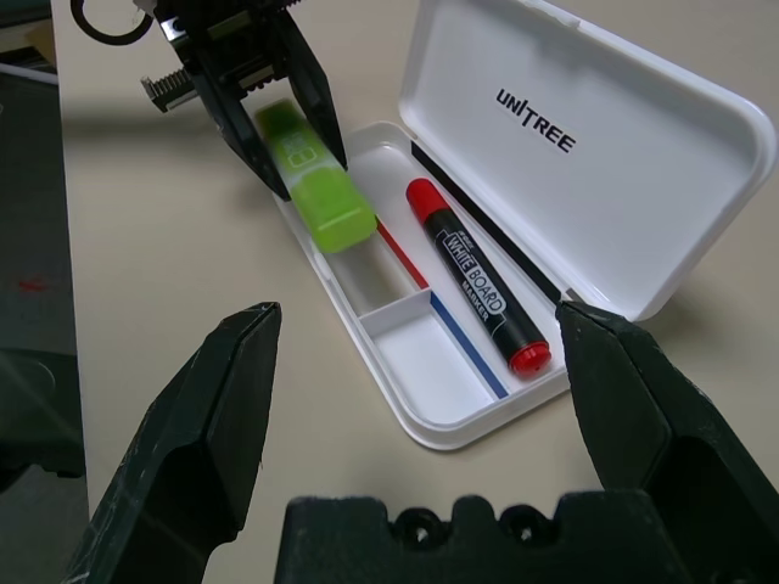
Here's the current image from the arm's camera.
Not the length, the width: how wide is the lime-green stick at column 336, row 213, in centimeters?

2.5 centimeters

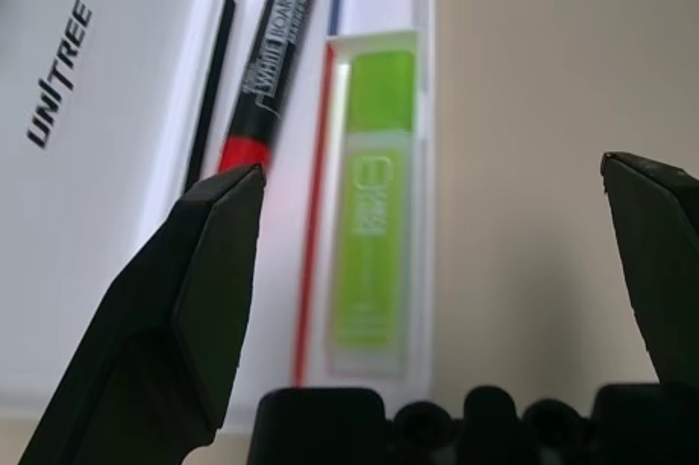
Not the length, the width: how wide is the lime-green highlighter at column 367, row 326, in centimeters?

2.2 centimeters

